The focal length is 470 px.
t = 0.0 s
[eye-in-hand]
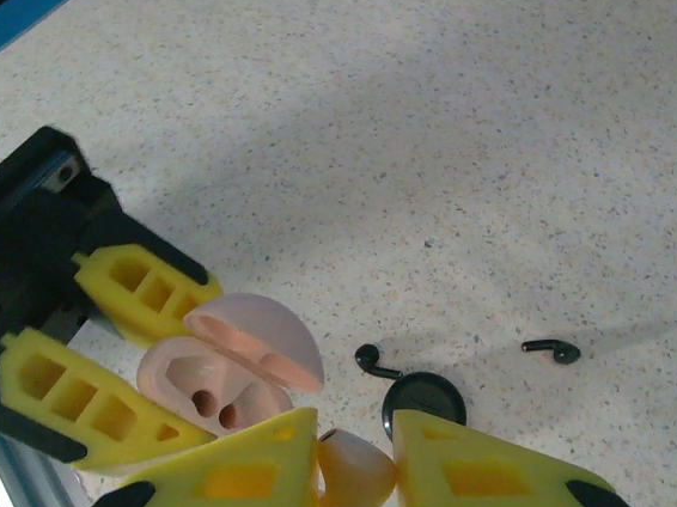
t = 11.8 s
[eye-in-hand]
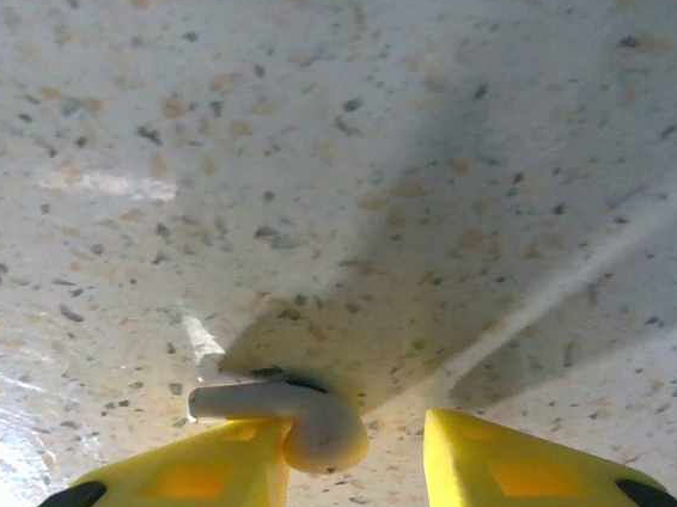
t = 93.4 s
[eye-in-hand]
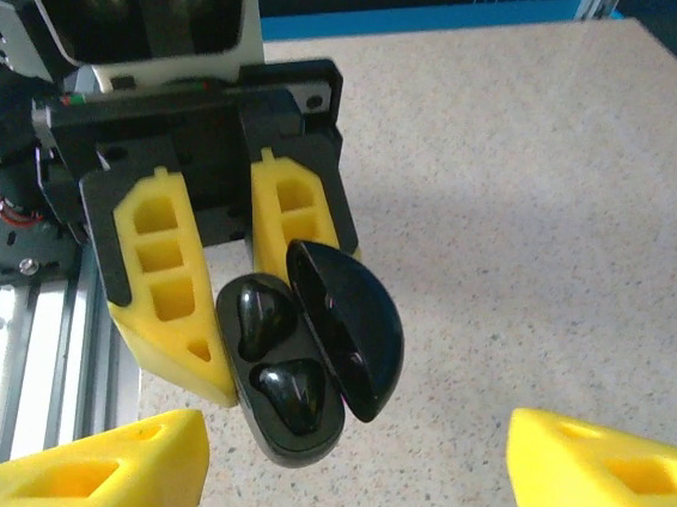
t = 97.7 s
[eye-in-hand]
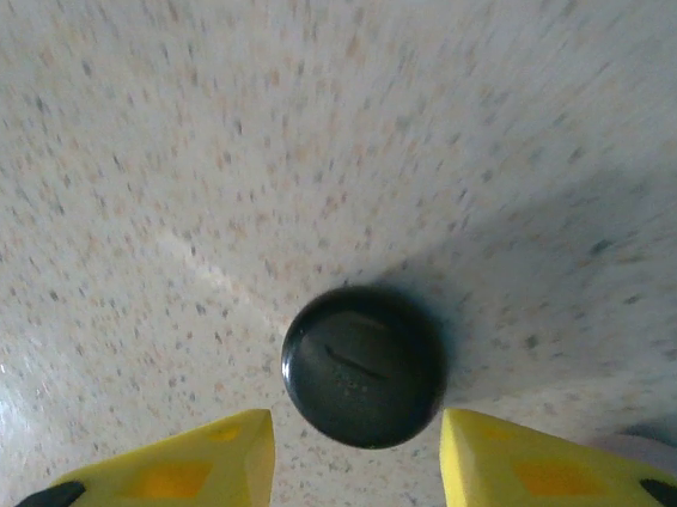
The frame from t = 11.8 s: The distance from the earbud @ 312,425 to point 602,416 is 0.058 meters.
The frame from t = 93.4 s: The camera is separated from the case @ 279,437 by 0.103 meters.
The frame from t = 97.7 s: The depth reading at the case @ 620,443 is 0.122 meters.
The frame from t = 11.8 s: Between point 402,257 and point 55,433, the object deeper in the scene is point 55,433.
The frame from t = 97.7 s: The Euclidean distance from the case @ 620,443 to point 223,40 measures 0.163 meters.
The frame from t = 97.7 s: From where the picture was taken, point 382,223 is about 0.140 meters away.
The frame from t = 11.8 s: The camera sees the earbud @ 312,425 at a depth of 0.084 meters.
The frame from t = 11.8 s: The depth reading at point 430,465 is 0.086 meters.
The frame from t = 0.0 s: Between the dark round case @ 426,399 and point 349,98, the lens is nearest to the dark round case @ 426,399.
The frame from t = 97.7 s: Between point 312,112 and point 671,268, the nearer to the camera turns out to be point 671,268.
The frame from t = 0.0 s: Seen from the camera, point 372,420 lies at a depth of 0.290 meters.
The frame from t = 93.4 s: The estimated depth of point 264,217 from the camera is 0.134 meters.
